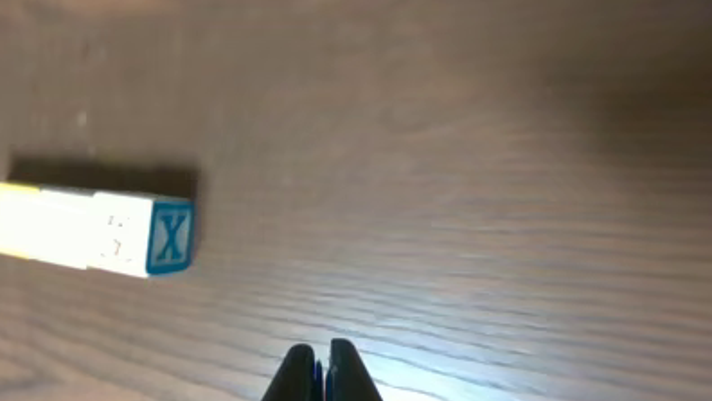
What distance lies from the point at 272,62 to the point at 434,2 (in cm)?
7.0

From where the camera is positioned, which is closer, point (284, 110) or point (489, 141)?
point (489, 141)

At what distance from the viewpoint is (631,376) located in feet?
0.638

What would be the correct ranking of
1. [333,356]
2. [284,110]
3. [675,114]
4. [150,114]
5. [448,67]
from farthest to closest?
[150,114]
[284,110]
[448,67]
[675,114]
[333,356]

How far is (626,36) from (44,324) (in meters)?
0.282

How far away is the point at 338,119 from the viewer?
229mm

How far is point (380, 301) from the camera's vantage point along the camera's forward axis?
0.222 metres

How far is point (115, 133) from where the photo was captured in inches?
10.51

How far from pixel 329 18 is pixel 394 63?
0.034 metres

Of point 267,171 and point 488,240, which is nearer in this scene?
point 488,240

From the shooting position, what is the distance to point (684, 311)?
19.0 cm

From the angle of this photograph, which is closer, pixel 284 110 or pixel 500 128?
pixel 500 128

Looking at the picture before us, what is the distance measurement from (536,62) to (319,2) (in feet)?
0.290

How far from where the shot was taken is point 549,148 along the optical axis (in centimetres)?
20.4

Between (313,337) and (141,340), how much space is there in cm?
8.6

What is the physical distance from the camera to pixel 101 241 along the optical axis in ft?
0.757

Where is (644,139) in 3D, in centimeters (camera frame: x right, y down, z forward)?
(9.3, -2.0, 19.4)

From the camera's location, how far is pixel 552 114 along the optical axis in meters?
0.204

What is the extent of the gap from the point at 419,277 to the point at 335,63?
8.9 cm

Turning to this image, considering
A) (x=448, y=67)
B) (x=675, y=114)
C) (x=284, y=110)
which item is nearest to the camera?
(x=675, y=114)

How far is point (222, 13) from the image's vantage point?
24.9cm

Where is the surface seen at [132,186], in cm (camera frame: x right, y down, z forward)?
(-10.4, -0.7, 26.3)

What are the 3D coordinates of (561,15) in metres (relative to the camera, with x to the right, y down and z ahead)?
(0.070, -0.064, 0.203)
